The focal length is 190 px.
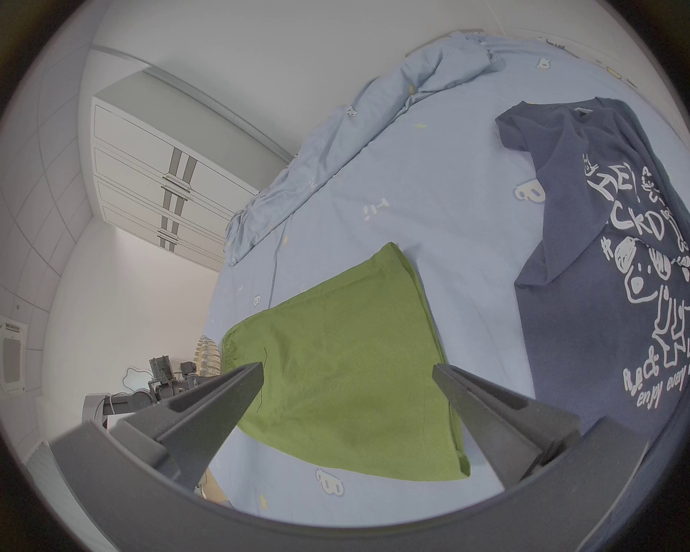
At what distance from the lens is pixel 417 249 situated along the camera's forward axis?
21.7 centimetres

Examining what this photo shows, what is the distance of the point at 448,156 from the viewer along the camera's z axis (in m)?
0.23

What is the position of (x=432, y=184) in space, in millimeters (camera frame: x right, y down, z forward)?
(127, -132, 236)

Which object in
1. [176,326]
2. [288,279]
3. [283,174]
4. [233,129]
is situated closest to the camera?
[288,279]

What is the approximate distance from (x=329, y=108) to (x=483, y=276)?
59.95 inches

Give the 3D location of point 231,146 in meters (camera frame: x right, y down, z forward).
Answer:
(-0.792, -0.916, 1.023)

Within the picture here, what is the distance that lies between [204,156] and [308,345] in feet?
4.25

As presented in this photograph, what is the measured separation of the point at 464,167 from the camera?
206mm

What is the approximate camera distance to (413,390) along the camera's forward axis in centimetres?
15.0

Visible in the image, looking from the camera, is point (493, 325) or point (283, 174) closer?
point (493, 325)

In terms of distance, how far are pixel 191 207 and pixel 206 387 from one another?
1.73m

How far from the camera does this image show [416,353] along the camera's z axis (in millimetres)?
167

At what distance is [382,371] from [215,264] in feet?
7.94

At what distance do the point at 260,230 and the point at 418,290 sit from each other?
67.9cm

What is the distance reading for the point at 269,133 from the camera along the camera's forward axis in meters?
1.19

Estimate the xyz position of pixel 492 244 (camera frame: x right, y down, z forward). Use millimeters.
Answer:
(151, -31, 157)

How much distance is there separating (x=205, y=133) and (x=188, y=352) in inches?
127.43

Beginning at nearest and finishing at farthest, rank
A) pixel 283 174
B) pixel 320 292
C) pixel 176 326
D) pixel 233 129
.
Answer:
pixel 320 292 < pixel 283 174 < pixel 233 129 < pixel 176 326

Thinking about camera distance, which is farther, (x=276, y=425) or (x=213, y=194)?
(x=213, y=194)

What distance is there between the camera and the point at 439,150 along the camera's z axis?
0.25 meters

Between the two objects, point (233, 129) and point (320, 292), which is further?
point (233, 129)

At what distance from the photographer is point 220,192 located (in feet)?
3.63

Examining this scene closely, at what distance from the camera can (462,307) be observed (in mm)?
159
